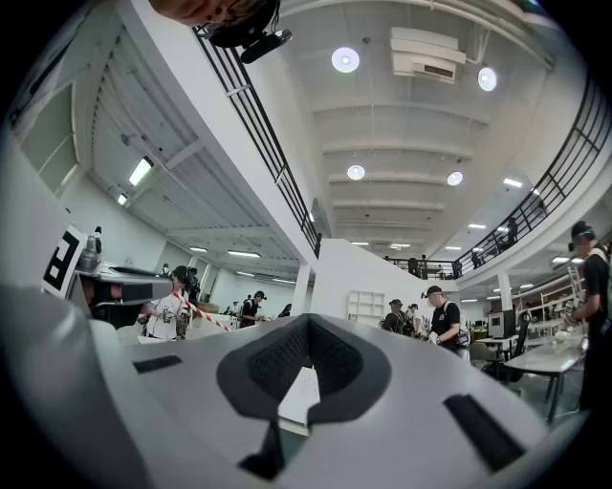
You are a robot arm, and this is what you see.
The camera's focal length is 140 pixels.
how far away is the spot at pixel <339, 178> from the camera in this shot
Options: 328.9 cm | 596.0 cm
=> 596.0 cm
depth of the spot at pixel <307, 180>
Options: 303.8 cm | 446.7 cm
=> 446.7 cm
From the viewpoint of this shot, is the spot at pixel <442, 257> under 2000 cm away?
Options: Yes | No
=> Yes
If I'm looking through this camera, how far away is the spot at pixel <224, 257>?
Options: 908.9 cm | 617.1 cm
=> 617.1 cm
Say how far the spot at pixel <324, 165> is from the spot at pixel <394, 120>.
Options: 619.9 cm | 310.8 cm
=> 310.8 cm
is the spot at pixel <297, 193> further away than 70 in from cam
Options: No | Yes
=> Yes
